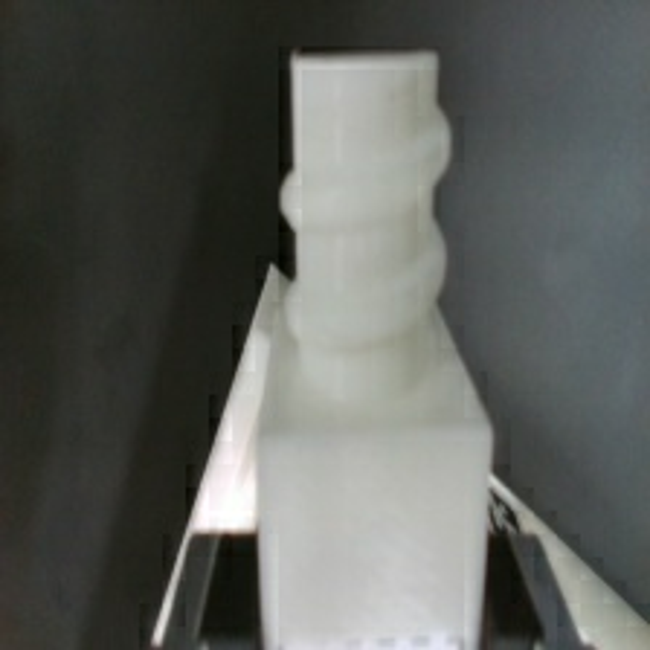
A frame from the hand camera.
Q: Please tell me whether the spot at pixel (15,465) or the spot at pixel (468,126) is farther from the camera.
A: The spot at pixel (15,465), it's more distant.
Q: Measure the spot at pixel (468,126) to the spot at pixel (15,465), straight line.
A: Approximately 6.2 inches.
Q: What's the distance from my viewpoint to the spot at pixel (161,152)?
A: About 5.3 inches from the camera.
Q: How far is the spot at pixel (184,500) from where the picture was taken?
A: That's 6.2 inches.
Q: What's the camera's distance to the spot at pixel (245,285)?
A: Roughly 5.6 inches from the viewpoint.
Q: Depth to the spot at pixel (207,526), please.
A: It's roughly 6.2 inches from the lens.
Q: depth from camera for the spot at pixel (512,335)
A: 5.7 inches or so.
